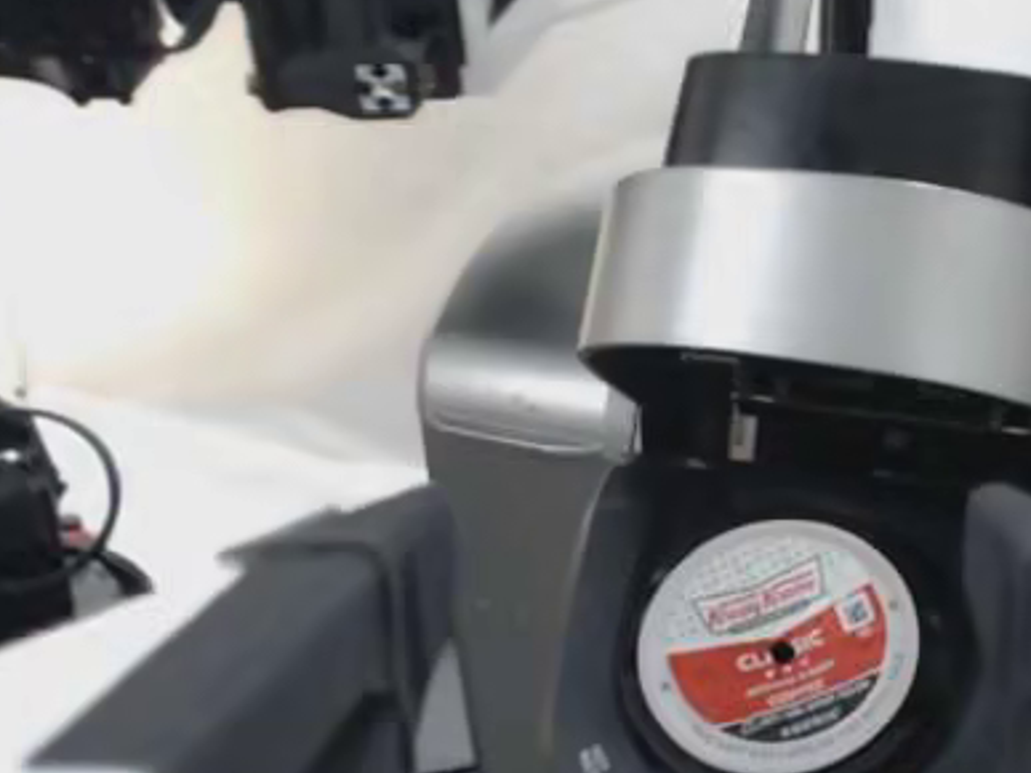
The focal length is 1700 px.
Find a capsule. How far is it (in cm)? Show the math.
Location: (776, 627)
Edges: (638, 650), (917, 650)
Size in the image = 917 − 638 = 279 px
Physical size ≈ 5.1 cm
Distance = focal length × physical size / size in the image = 1700 × 5.1 / 279 = 31.1 cm
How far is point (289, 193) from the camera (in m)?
0.95
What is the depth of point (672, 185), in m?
0.29
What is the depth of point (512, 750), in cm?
43.8
